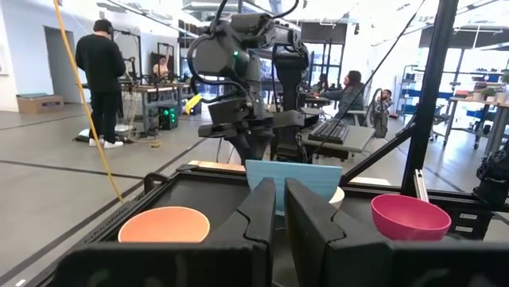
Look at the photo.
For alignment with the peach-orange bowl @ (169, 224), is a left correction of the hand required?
Yes
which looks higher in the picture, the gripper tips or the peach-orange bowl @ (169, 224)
The gripper tips
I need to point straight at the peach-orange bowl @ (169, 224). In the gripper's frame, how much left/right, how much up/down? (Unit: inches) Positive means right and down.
(-7.1, 10.0)
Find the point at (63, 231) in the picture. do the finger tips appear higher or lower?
Higher
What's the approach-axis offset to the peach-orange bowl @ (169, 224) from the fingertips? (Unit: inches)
12.4
